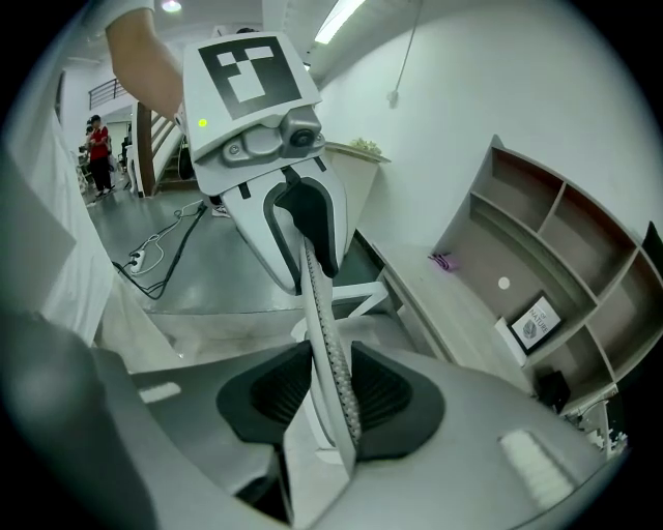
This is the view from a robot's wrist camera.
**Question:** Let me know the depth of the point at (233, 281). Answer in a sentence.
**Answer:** Relative to the camera, the point at (233, 281) sits at a depth of 0.845 meters.

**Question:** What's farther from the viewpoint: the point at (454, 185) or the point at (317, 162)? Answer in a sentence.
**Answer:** Between the point at (317, 162) and the point at (454, 185), the one that lies farther from the camera is the point at (454, 185).

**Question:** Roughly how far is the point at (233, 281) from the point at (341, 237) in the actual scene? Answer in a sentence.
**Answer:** As the crow flies, the point at (233, 281) to the point at (341, 237) is 0.928 meters.

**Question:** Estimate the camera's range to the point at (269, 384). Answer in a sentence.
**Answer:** Measured from the camera, the point at (269, 384) is 0.056 meters away.

